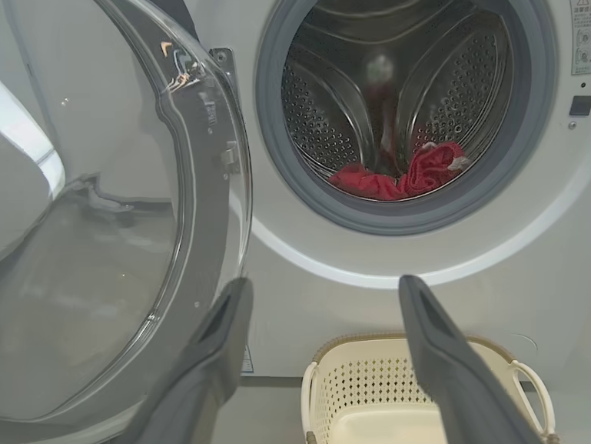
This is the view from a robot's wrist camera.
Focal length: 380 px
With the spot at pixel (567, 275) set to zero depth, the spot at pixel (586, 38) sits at -108 mm.
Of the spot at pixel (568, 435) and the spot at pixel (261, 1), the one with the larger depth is the spot at pixel (568, 435).
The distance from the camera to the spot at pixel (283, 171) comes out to 476 mm.
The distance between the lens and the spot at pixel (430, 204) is 480 mm.
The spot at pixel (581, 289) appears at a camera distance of 475 mm.
